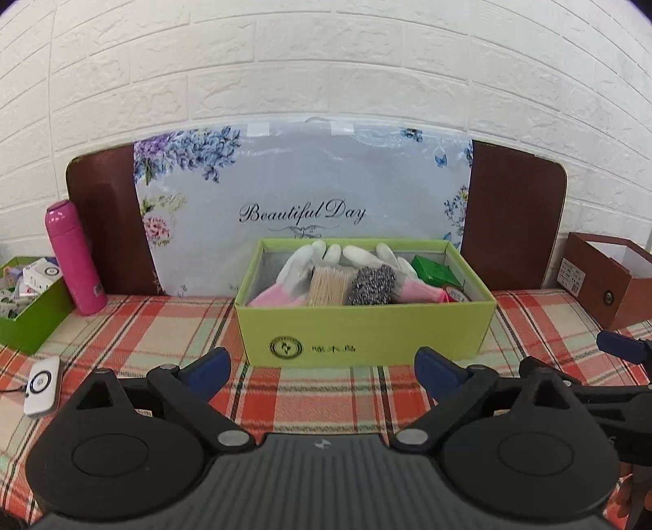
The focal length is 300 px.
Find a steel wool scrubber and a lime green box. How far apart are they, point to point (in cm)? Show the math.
Steel wool scrubber: pixel (373, 285), depth ≈ 31.3 cm
Lime green box: pixel (367, 330), depth ≈ 29.8 cm
Difference in the image plane ≈ 4.6 cm
Depth difference = 31.3 − 29.8 = 1.5 cm
Total distance = √(difference in the image plane² + depth difference²) = √(4.6² + 1.5²) = 4.8 cm
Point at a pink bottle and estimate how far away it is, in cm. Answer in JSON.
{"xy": [75, 259], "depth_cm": 36.1}
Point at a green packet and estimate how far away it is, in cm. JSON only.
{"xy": [434, 271], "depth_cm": 37.8}
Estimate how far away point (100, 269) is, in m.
0.43
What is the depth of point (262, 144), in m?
0.35
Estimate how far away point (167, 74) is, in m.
0.31
